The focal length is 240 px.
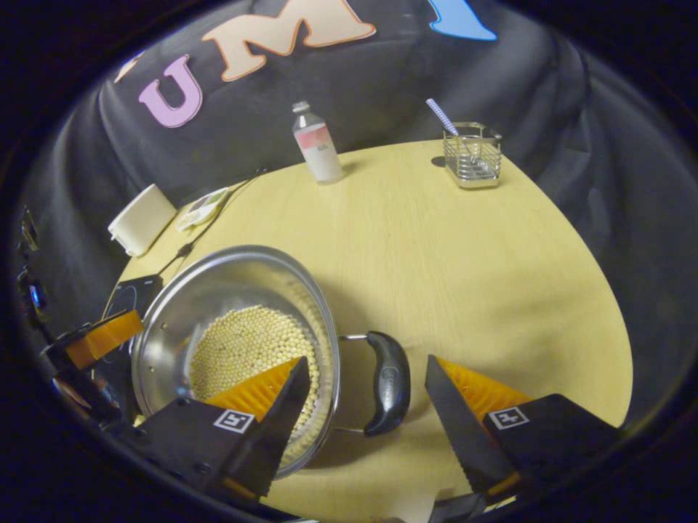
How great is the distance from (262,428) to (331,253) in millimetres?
256

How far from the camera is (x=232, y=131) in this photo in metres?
0.477

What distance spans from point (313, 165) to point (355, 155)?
16.9cm

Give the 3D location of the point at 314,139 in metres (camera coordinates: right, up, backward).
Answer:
(-0.066, 0.246, -0.360)

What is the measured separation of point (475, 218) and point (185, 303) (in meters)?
0.404

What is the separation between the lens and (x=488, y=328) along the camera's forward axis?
186 mm

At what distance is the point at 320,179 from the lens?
1.410 ft

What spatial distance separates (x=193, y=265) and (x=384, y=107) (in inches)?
20.58

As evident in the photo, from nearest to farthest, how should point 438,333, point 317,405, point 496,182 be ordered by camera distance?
point 317,405 → point 438,333 → point 496,182

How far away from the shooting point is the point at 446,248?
0.867 ft

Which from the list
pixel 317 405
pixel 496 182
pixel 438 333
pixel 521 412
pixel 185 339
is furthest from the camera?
pixel 496 182

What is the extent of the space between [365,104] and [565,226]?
0.492 m

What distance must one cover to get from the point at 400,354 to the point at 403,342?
0.237ft

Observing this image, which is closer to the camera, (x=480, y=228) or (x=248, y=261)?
(x=248, y=261)

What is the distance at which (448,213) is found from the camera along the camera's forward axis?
0.304m

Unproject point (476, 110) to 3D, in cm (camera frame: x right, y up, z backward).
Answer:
(29.1, 41.7, -38.0)

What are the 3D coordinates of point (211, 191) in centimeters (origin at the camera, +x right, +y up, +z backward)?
(-46.4, 26.8, -65.3)

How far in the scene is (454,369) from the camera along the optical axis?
4.41 inches

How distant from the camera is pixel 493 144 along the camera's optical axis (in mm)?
266

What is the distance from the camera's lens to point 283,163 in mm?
579

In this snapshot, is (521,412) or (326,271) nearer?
(521,412)

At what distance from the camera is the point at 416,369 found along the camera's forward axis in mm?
182

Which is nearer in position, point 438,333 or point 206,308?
point 438,333
